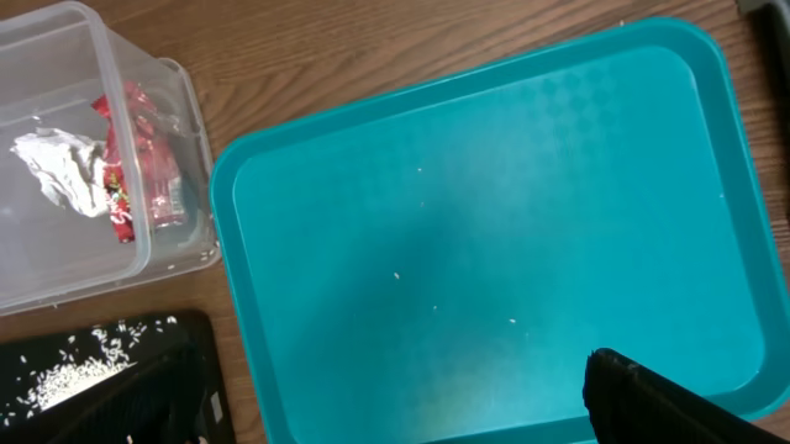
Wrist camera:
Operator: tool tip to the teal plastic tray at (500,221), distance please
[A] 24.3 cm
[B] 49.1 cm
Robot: A
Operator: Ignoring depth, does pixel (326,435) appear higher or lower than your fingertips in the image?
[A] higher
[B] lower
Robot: B
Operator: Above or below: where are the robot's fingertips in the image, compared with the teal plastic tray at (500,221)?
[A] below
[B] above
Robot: A
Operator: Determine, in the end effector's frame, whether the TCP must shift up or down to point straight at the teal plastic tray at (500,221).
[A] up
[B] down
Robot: B
